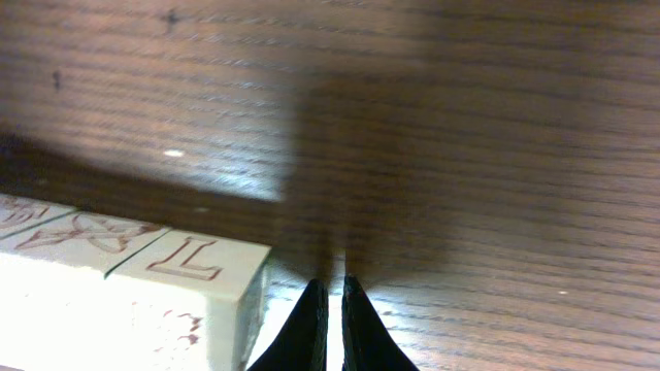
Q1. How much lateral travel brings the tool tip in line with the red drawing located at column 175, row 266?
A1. 3.7 cm to the left

